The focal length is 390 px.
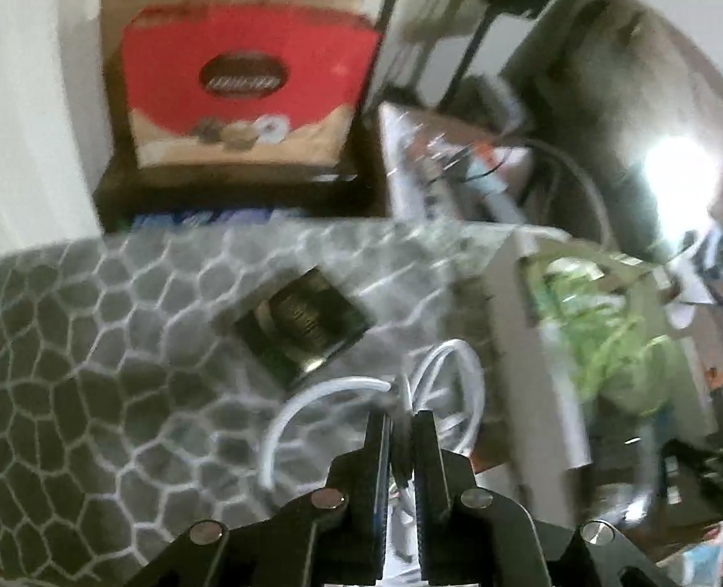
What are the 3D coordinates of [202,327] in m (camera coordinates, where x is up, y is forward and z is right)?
(-0.020, 0.238, -0.102)

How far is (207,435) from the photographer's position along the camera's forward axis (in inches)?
8.04

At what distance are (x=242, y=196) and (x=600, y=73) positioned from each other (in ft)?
2.73

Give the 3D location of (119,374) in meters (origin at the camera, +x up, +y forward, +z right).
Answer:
(-0.047, 0.208, -0.152)

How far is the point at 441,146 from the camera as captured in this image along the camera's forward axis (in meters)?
0.68

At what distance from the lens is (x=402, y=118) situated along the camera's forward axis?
2.108 ft

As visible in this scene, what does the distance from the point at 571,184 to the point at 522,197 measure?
105 mm

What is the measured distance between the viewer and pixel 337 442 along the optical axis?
0.22 metres

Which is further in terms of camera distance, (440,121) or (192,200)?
(440,121)

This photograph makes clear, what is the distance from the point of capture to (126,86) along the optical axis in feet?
1.32

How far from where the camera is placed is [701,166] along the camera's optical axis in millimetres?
729

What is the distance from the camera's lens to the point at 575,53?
742 millimetres

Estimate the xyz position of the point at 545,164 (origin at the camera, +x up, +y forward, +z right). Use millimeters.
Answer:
(275, 722, 374)

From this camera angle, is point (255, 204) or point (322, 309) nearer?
point (322, 309)

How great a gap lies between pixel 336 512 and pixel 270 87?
1.744ft

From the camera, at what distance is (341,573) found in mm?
62

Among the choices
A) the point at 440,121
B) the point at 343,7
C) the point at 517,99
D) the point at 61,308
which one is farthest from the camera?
the point at 517,99

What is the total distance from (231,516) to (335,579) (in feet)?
0.50

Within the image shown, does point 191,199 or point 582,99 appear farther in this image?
point 582,99

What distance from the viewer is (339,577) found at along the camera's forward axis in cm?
6.2

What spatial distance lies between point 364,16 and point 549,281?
44.1cm

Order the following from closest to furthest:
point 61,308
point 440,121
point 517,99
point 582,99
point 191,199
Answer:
1. point 61,308
2. point 191,199
3. point 440,121
4. point 582,99
5. point 517,99

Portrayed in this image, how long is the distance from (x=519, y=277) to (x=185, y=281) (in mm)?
230
